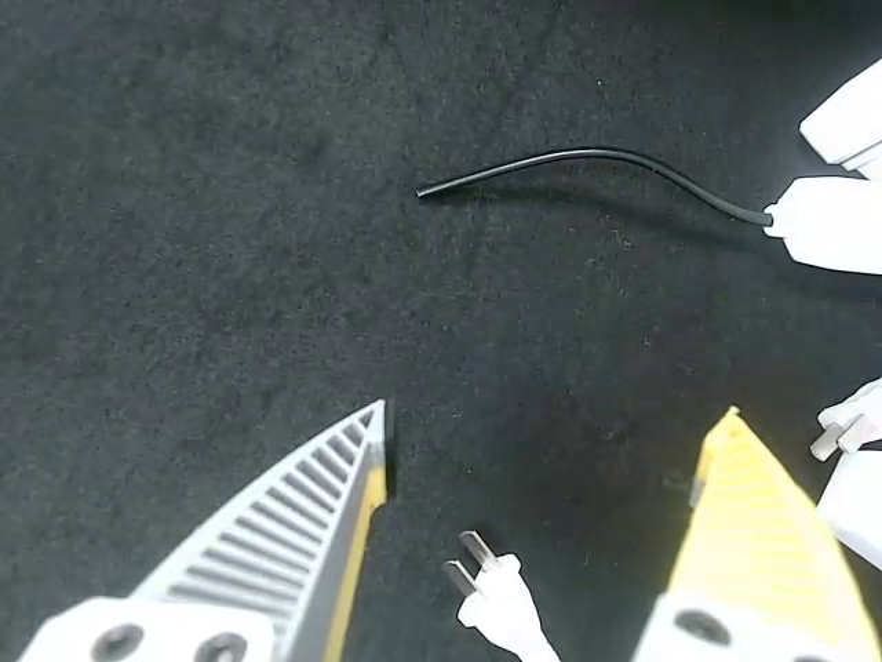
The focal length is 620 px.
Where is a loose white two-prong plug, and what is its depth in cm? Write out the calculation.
Pixel: (492, 608)
Endpoints: (457, 618), (529, 589)
Span in pixels = √((529 - 457)² + (618 - 589)²) = 78 px
Actual span ≈ 2.4 cm
Distance from the camera = focal length × actual span / span in pixels = 620 × 2.4 / 78 = 19.1 cm
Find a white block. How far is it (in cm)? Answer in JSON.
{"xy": [834, 221], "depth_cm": 21.2}
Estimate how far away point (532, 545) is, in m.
0.20
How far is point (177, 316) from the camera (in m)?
0.20
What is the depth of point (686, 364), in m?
0.22
